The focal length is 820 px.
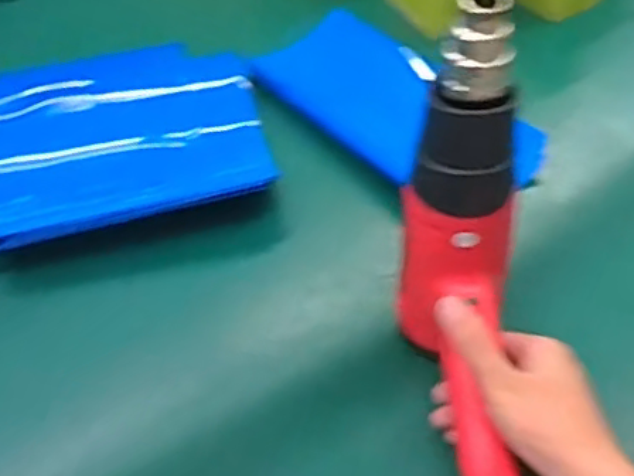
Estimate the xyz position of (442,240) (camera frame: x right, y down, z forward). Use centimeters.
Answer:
(7.7, 0.1, 49.8)

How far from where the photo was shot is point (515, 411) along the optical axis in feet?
1.504

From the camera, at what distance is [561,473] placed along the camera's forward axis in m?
0.438

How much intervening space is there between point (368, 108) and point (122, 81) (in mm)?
231

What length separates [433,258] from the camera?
0.506 m

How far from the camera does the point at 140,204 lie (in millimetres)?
689

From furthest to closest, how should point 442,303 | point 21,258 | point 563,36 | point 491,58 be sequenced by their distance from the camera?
point 563,36
point 21,258
point 442,303
point 491,58

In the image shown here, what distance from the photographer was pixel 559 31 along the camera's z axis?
2.871ft

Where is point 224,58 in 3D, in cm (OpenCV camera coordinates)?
(-9.0, -17.3, 79.3)

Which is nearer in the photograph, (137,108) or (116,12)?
(137,108)

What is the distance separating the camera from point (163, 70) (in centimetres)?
77.9

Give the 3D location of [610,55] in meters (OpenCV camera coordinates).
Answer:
(0.320, -0.198, 0.882)

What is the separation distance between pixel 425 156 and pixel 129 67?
15.69 inches

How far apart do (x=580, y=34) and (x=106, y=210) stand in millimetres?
541

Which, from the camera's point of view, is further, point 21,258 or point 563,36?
point 563,36

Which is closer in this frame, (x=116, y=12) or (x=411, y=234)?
(x=411, y=234)

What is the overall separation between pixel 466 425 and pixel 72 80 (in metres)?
0.490

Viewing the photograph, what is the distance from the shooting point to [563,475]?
0.437 m

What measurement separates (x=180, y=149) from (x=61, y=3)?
330mm

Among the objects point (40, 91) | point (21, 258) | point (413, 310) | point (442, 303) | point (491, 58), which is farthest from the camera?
point (40, 91)

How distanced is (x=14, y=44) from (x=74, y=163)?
26.7 cm

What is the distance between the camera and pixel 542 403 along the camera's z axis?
45.8 cm

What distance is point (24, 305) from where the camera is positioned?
672 millimetres
